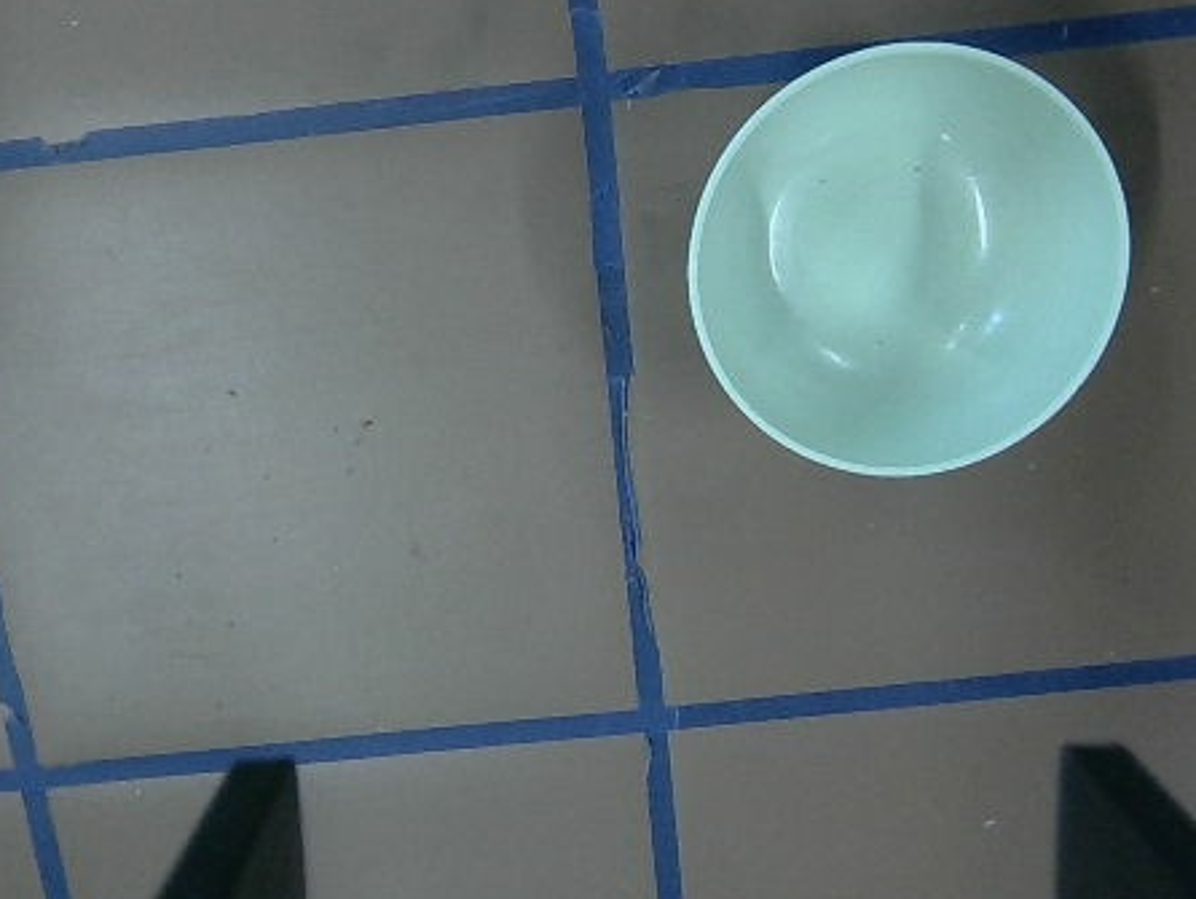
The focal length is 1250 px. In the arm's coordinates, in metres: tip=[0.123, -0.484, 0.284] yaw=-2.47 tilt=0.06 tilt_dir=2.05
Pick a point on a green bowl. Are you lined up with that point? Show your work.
Green bowl: pixel (910, 250)
Spot straight below the gripper: (623, 353)
Gap right in the image ≈ 0.101 m
Gap up in the image ≈ 0.036 m
Image right, in the arm's axes = (cos(yaw), sin(yaw)) = (cos(-2.47), sin(-2.47)) = (-0.783, -0.622)
Image up, in the arm's axes = (-sin(yaw), cos(yaw)) = (0.622, -0.783)
Move = gap right × image right + gap up × image up = 0.101 × (-0.783, -0.622) + 0.036 × (0.622, -0.783) = (-0.057, -0.091) m
New position = tip + move = (0.123, -0.484) + (-0.057, -0.091) = (0.066, -0.575) m
Length of the move = √((-0.057)² + (-0.091)²) = 0.107 m
Lined up (within 0.02 m)? 0.107 ≥ 0.02, so no
